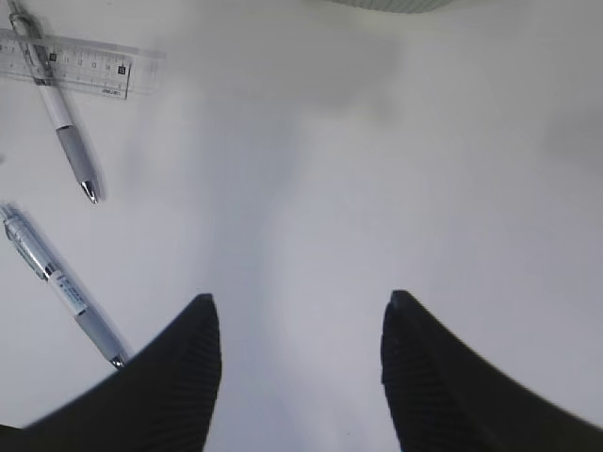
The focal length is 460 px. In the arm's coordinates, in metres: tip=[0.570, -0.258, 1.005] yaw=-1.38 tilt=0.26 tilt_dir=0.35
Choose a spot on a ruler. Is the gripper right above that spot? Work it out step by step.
Ruler: at (89, 66)
Where the gripper would land: (305, 194)
Offset right in the picture ≈ -0.144 m
Offset up in the picture ≈ 0.087 m
Picture right, in the arm's axes = (cos(yaw), sin(yaw)) = (cos(-1.38), sin(-1.38)) = (0.190, -0.982)
Picture up, in the arm's axes = (-sin(yaw), cos(yaw)) = (0.982, 0.190)
Move = offset right · picture right + offset up · picture up = -0.144 · (0.190, -0.982) + 0.087 · (0.982, 0.190) = (0.058, 0.158) m
Goal = tip + move = (0.570, -0.258) + (0.058, 0.158) = (0.628, -0.100) m
Distance to move = √(0.058² + 0.158²) = 0.168 m
Lined up (within 0.02 m)? 0.168 ≥ 0.02, so no
